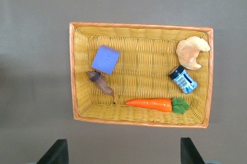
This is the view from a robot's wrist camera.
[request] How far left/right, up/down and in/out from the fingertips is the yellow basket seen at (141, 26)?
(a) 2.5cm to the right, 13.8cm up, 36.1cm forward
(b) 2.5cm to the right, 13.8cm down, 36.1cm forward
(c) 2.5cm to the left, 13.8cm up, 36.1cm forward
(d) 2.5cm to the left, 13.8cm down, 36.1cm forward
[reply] a
